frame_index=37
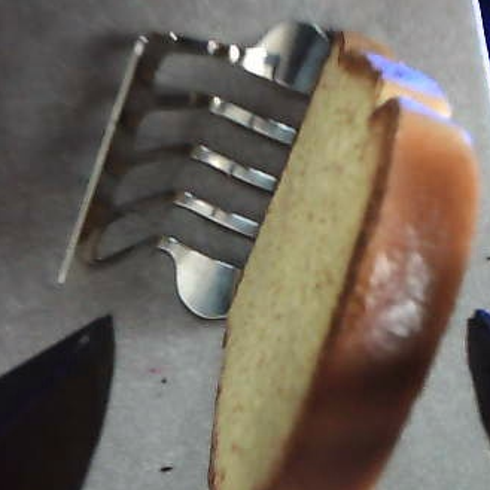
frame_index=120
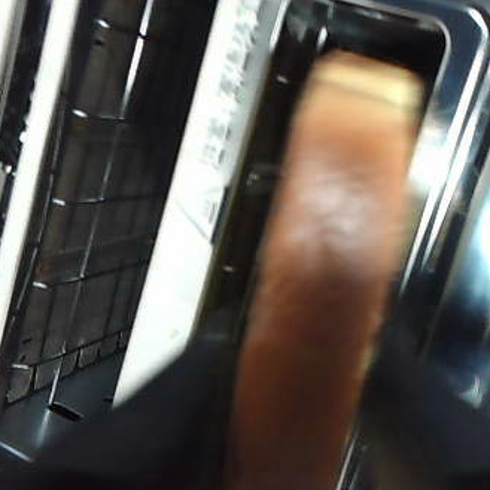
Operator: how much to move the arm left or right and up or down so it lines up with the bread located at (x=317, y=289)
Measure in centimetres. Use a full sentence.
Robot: The planar move that aligns the end effector with the bread located at (x=317, y=289) is 0.4 cm right and 2.6 cm up.
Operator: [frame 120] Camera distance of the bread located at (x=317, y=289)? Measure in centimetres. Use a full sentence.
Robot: The camera depth at the bread located at (x=317, y=289) is 9.6 cm.
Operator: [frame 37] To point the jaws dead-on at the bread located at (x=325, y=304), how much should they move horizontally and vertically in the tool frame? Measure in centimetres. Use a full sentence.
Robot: In its own frame, the gripper should go toward the bread located at (x=325, y=304) by 0.6 cm right and 1.8 cm up.
